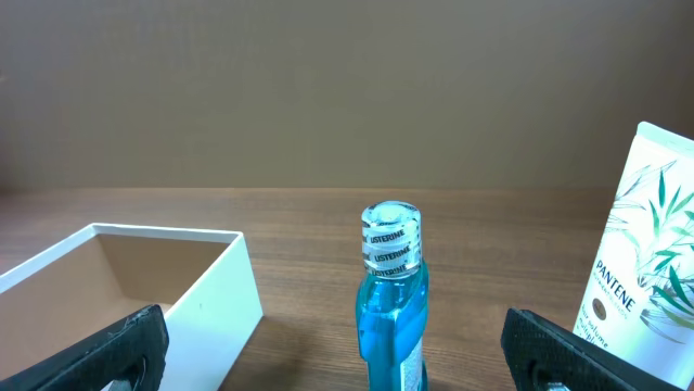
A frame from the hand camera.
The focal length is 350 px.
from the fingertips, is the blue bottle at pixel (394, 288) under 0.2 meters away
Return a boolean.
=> true
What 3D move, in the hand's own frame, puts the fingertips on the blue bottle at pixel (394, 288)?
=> 0.025 meters to the right; 0.045 meters down; 0.070 meters forward
